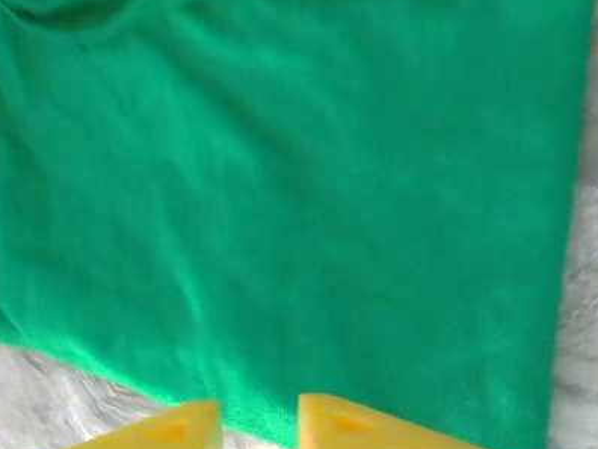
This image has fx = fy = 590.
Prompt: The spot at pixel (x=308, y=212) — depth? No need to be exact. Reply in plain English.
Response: Judging by eye, the spot at pixel (x=308, y=212) is 18 centimeters from the camera.

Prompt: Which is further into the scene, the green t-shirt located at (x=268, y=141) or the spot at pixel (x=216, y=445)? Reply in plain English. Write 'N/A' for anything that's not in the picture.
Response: Given the green t-shirt located at (x=268, y=141) and the spot at pixel (x=216, y=445), the farther one from the lens is the green t-shirt located at (x=268, y=141).

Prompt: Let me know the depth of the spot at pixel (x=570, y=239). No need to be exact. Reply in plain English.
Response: Seen from the camera, the spot at pixel (x=570, y=239) lies at a depth of 16 centimeters.

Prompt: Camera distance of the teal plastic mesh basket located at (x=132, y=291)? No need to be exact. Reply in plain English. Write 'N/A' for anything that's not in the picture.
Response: N/A

